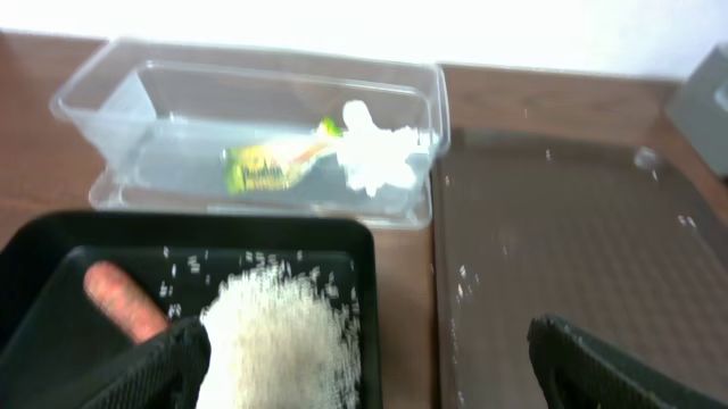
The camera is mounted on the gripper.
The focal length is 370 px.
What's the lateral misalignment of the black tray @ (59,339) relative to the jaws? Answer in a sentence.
It comes to 22.1 centimetres left.
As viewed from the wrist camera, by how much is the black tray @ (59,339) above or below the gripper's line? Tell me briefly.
Just 13.1 centimetres down.
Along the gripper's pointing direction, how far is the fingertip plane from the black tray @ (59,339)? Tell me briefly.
Still 12.3 centimetres.
